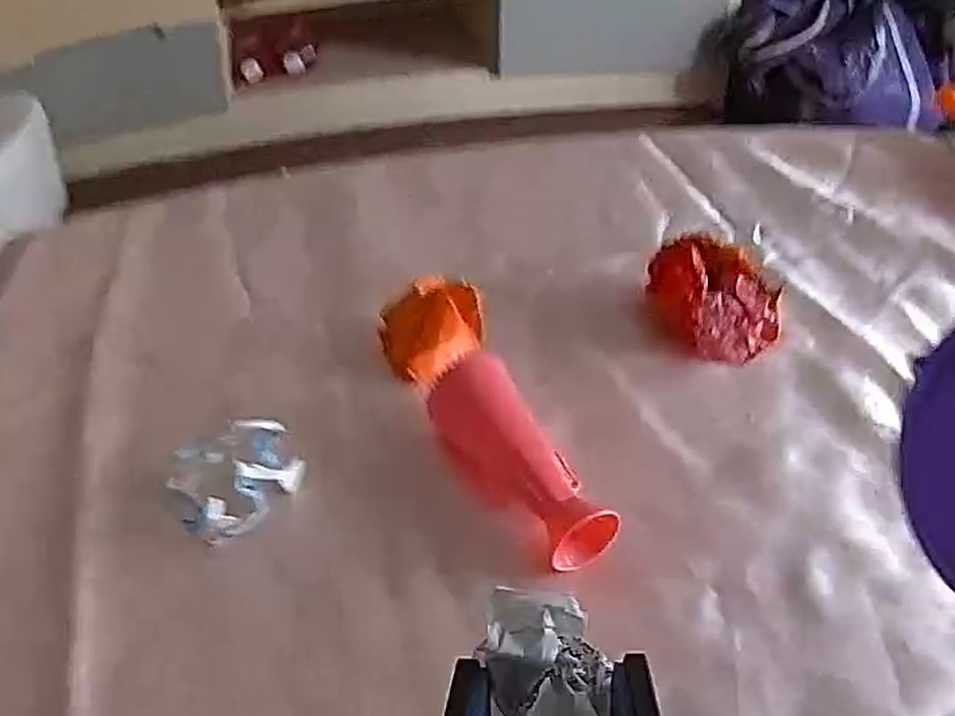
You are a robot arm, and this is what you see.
If we moved the blue-white wrapper at (237, 474) instead of the camera, which way sideways would it need to go to be horizontally centred in the photo?
1. left 2. right
Answer: 2.
In the image, to move the red crumpled wrapper at (713, 301) to the blue-white wrapper at (237, 474), is the direction down or up?
1. up 2. down
Answer: 2.
For the red crumpled wrapper at (713, 301), the stationary target, which direction must the orange wrapper at (428, 320) be moved horizontally in the image?
1. left 2. right
Answer: 2.
Is the width of the red crumpled wrapper at (713, 301) larger than 2.7 centimetres?
1. Yes 2. No
Answer: 1.
